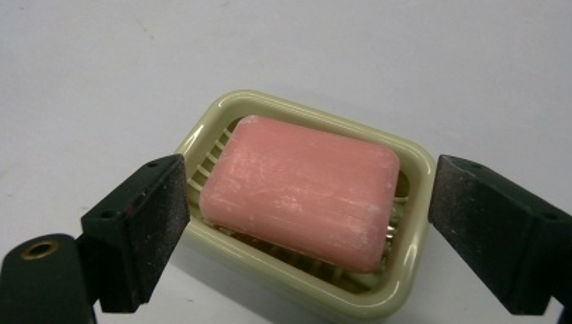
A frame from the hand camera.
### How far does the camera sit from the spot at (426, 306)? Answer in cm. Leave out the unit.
14.0

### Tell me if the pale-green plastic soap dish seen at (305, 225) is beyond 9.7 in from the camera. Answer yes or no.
no

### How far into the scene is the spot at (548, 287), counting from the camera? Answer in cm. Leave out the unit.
6.5

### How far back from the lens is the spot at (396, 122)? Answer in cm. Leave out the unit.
19.4

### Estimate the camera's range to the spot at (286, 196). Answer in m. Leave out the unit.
0.124

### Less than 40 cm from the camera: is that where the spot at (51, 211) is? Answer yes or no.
yes

